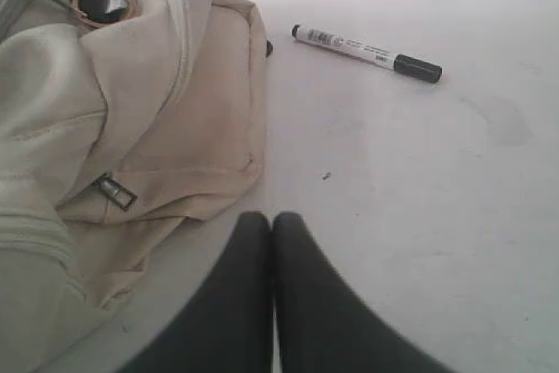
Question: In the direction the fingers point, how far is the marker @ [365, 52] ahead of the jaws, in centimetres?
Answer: 33.1 cm

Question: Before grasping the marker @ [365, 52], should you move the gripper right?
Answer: yes

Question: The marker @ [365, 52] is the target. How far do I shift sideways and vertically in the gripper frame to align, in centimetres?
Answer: 8.8 cm to the right and 3.8 cm down

